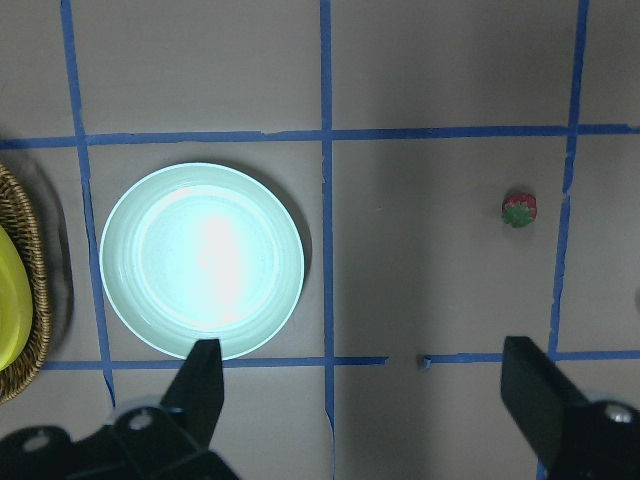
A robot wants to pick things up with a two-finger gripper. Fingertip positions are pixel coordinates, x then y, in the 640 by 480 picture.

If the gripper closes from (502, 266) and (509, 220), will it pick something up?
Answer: No

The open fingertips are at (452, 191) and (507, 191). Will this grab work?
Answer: No

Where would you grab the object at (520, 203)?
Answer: [[503, 233], [526, 182]]

